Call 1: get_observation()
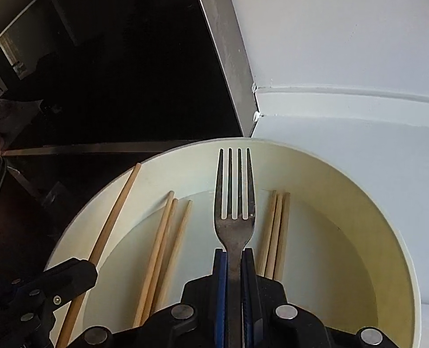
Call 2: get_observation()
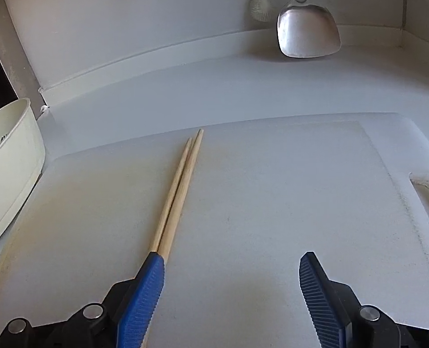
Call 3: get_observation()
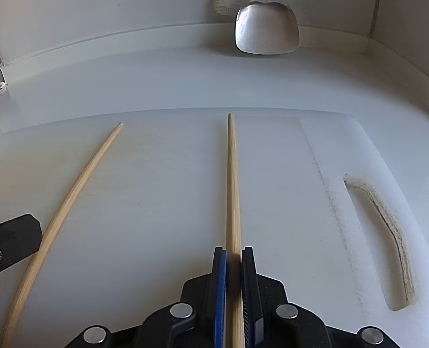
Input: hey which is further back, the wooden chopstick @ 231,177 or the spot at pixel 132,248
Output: the wooden chopstick @ 231,177
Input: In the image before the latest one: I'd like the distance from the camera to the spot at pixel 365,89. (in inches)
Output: 11.1 inches
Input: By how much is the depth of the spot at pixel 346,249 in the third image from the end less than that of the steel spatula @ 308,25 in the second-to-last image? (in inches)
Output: 5.6 inches
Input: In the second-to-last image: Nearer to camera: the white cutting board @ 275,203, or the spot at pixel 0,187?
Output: the white cutting board @ 275,203
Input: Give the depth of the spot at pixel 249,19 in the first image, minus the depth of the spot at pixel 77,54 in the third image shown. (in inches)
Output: -5.1 inches
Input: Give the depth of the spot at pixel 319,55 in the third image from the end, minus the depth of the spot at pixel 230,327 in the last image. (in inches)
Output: 7.8 inches
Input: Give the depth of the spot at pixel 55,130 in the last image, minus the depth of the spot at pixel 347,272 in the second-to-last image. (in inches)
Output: 4.3 inches
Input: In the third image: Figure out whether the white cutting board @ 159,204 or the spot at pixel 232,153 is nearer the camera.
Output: the white cutting board @ 159,204
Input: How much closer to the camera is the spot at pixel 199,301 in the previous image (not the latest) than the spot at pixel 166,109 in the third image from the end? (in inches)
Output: 8.6 inches
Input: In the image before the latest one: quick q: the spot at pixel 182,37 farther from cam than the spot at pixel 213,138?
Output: yes
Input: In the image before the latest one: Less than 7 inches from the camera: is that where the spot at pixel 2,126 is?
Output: no
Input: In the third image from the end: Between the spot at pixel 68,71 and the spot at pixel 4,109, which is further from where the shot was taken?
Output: the spot at pixel 4,109
